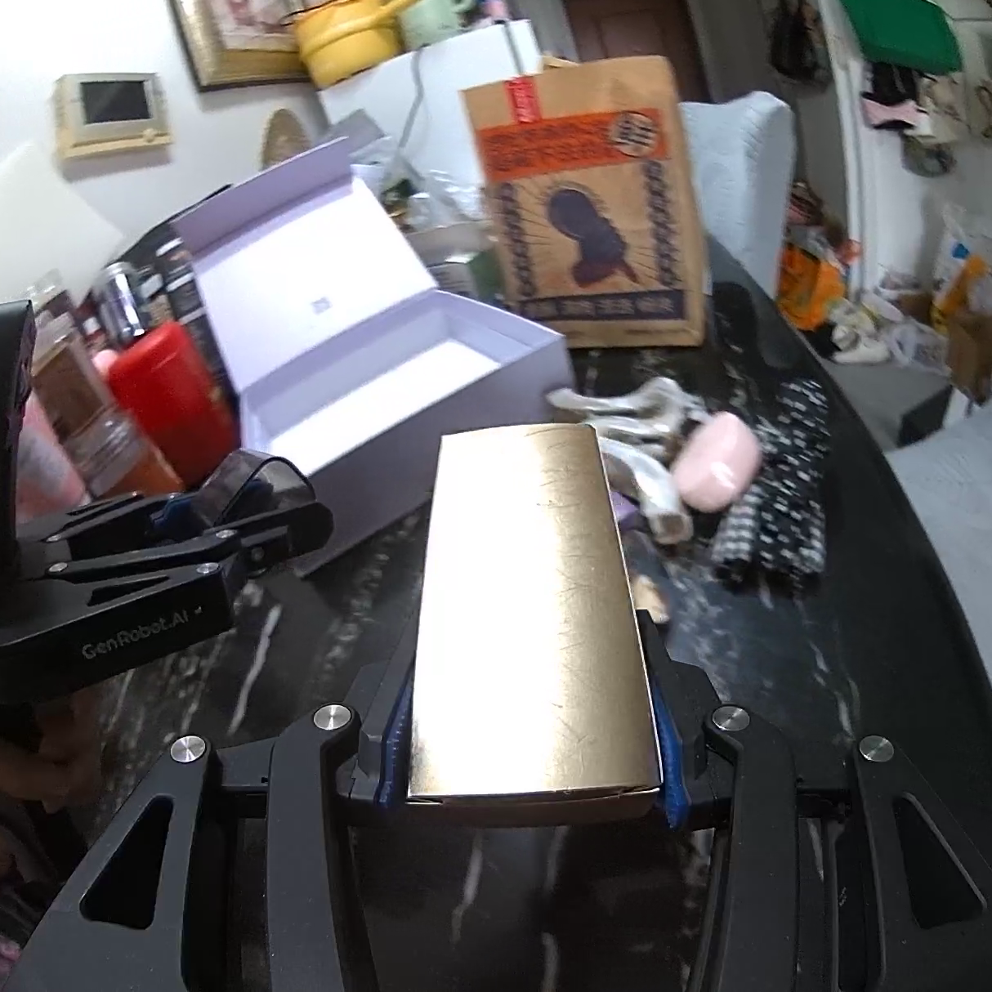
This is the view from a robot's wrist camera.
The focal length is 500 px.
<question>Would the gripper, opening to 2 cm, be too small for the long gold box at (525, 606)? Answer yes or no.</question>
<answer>yes</answer>
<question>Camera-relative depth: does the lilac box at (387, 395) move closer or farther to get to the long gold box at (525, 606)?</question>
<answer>closer</answer>
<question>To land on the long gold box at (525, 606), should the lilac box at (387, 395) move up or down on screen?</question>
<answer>down</answer>
